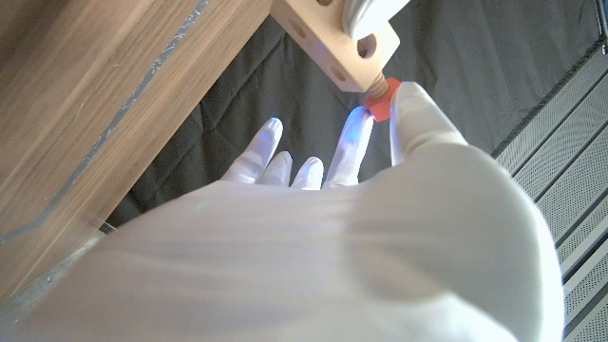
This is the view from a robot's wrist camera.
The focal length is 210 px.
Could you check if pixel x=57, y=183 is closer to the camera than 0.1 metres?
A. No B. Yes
A. No
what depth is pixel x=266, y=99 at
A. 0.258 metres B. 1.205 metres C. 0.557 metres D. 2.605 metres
C. 0.557 metres
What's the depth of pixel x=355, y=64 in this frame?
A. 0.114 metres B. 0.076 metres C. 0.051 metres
A. 0.114 metres
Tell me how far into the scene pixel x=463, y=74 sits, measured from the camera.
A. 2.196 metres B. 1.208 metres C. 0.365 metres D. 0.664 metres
D. 0.664 metres
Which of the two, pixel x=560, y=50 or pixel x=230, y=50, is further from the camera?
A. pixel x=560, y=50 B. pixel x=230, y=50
A. pixel x=560, y=50
